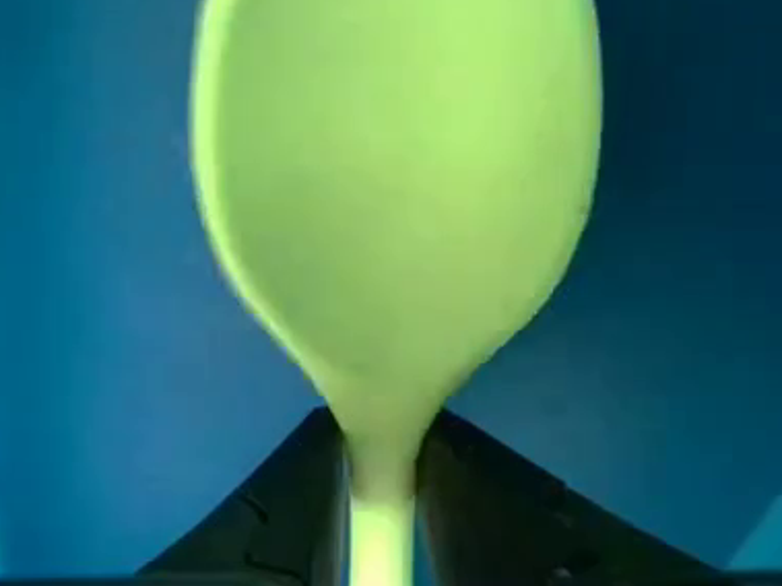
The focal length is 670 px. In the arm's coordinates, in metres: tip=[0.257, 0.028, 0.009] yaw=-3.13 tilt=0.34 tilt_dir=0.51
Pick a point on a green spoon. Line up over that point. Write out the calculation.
Green spoon: at (397, 75)
Where the gripper would land: (370, 428)
Offset right in the image ≈ 0.002 m
Offset up in the image ≈ 0.055 m
Image right, in the arm's axes = (cos(yaw), sin(yaw)) = (cos(-3.13), sin(-3.13)) = (-1.000, -0.012)
Image up, in the arm's axes = (-sin(yaw), cos(yaw)) = (0.012, -1.000)
Move = offset right · image right + offset up · image up = 0.002 · (-1.000, -0.012) + 0.055 · (0.012, -1.000) = (-0.001, -0.055) m
Goal = tip + move = (0.257, 0.028) + (-0.001, -0.055) = (0.256, -0.027) m
Length of the move = √((-0.001)² + (-0.055)²) = 0.055 m
Lined up before moving (within 0.02 m)? 0.055 ≥ 0.02, so no
